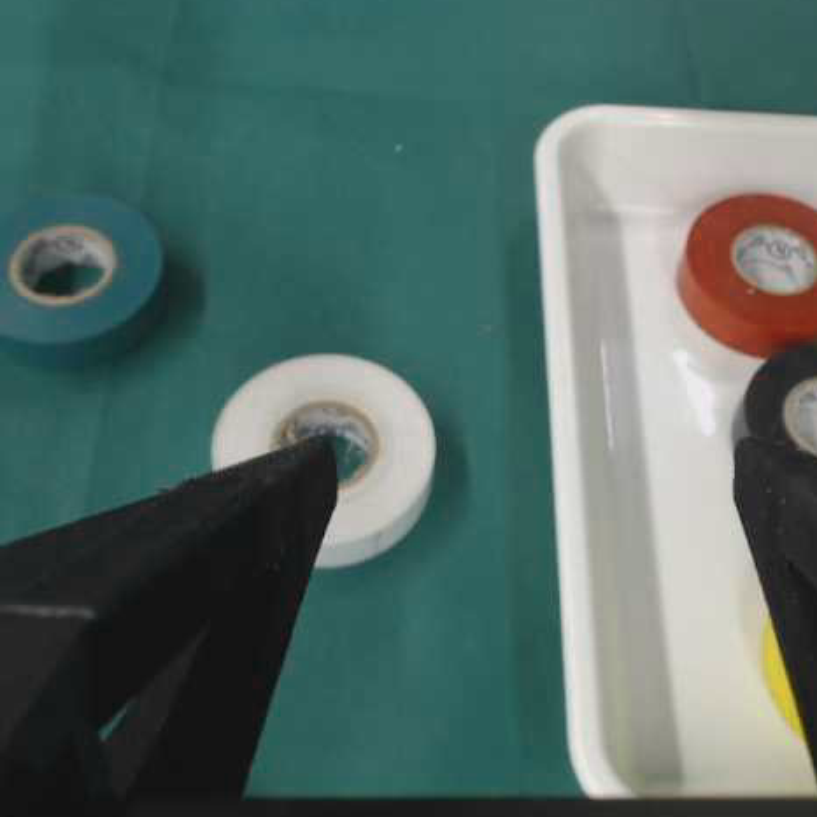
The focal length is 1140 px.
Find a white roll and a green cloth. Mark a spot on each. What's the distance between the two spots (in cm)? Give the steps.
White roll: pixel (348, 398), depth ~ 40.3 cm
Green cloth: pixel (321, 146), depth ~ 48.7 cm
Gap across the image ~ 11.3 cm
Depth gap = 48.7 - 40.3 = 8.4 cm
Straight-line distance = sqrt(gap across the image**2 + depth gap**2) = sqrt(11.3**2 + 8.4**2) = 14.1 cm
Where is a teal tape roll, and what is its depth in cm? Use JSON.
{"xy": [79, 255], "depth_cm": 43.4}
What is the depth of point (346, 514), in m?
0.379
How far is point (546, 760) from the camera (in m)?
0.361
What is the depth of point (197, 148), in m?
0.477
